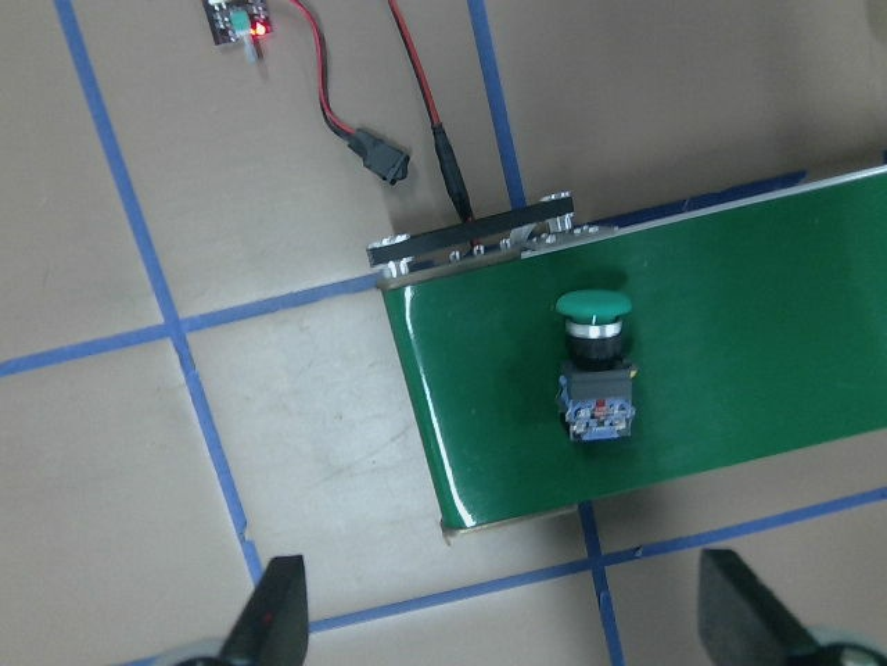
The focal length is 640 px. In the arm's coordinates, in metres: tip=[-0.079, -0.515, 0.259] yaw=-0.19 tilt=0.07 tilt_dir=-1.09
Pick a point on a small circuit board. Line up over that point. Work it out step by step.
Small circuit board: pixel (226, 27)
Spot straight below the gripper: (455, 376)
Error right in the image ~ -0.129 m
Error up in the image ~ 0.202 m
Image right, in the arm's axes = (cos(yaw), sin(yaw)) = (cos(-0.19), sin(-0.19)) = (0.982, -0.189)
Image up, in the arm's axes = (-sin(yaw), cos(yaw)) = (0.189, 0.982)
Move = error right * image right + error up * image up = -0.129 * (0.982, -0.189) + 0.202 * (0.189, 0.982) = (-0.089, 0.223) m
New position = tip + move = (-0.079, -0.515) + (-0.089, 0.223) = (-0.168, -0.292) m
Length of the move = sqrt((-0.089)**2 + 0.223**2) = 0.240 m
Lined up to begin with (within 0.02 m)? 0.240 >= 0.02, so no
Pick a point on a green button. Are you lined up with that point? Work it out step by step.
Green button: pixel (586, 305)
Spot straight below the gripper: (455, 376)
Error right in the image ~ 0.070 m
Error up in the image ~ 0.039 m
Image right, in the arm's axes = (cos(yaw), sin(yaw)) = (cos(-0.19), sin(-0.19)) = (0.982, -0.189)
Image up, in the arm's axes = (-sin(yaw), cos(yaw)) = (0.189, 0.982)
Move = error right * image right + error up * image up = 0.070 * (0.982, -0.189) + 0.039 * (0.189, 0.982) = (0.076, 0.025) m
New position = tip + move = (-0.079, -0.515) + (0.076, 0.025) = (-0.003, -0.490) m
Length of the move = sqrt(0.076**2 + 0.025**2) = 0.080 m
Lined up (within 0.02 m)? 0.080 >= 0.02, so no
